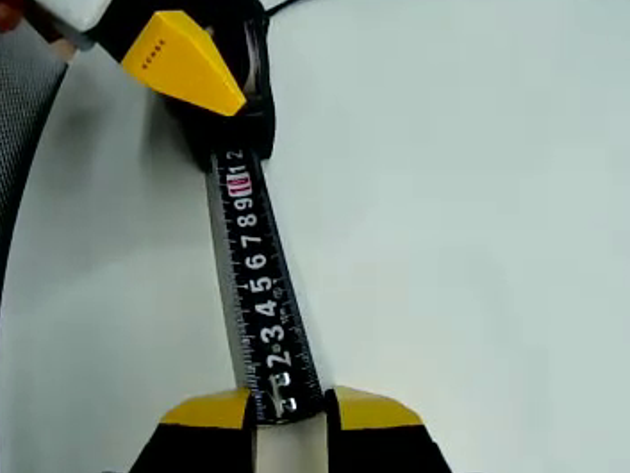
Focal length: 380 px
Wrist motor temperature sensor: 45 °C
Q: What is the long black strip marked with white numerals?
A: A tape measure blade
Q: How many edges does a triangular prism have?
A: A triangular prism has nine edges.
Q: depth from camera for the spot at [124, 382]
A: About 12.6 centimeters.
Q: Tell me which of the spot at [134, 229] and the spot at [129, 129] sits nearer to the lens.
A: The spot at [134, 229].
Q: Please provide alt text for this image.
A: A gripper with yellow-tipped fingers holds the end of a black tape measure extended over a white surface.
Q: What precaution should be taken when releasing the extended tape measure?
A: Let it retract slowly
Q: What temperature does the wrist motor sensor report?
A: The wrist motor sensor reports a temperature of 45 °C.
